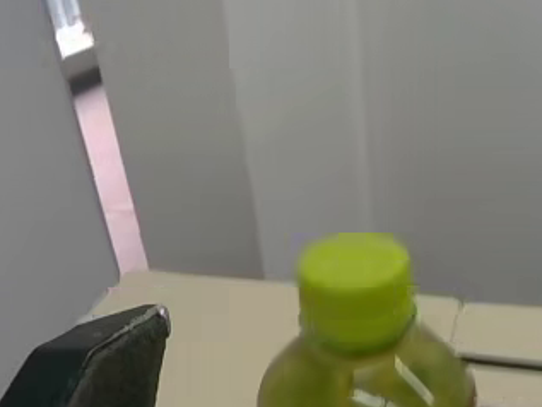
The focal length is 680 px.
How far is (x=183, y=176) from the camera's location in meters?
0.870

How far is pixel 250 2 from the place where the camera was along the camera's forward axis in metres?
0.806

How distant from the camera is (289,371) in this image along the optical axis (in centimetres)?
18.2

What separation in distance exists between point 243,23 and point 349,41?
1.104ft

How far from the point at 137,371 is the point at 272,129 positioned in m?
0.797

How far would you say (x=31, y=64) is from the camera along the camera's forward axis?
2.519 feet

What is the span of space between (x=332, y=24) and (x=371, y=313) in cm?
91.5

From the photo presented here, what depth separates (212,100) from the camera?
2.657 feet

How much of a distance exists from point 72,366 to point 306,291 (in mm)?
99

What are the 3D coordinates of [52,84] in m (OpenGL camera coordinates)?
(-0.241, 0.130, -0.788)

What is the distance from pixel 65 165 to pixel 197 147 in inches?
6.01

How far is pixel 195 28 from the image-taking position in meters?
0.783

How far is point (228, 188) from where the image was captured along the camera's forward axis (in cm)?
85.2

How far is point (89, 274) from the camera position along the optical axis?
83.6cm

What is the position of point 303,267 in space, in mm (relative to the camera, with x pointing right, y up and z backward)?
(8, -17, -172)

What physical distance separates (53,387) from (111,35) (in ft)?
2.639

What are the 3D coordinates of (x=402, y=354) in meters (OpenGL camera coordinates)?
(0.034, -0.040, -0.171)

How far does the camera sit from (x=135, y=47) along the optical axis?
0.822m
